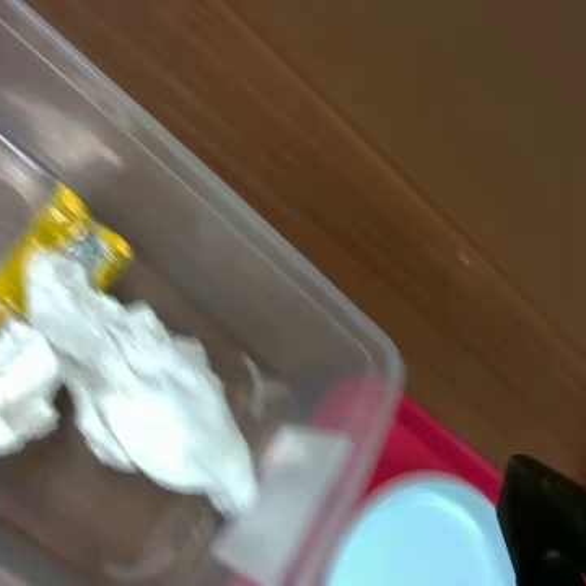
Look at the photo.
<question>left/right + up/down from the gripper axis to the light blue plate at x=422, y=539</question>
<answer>right 12.0 cm, down 23.9 cm</answer>
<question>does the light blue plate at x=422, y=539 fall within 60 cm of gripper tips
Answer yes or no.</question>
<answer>yes</answer>
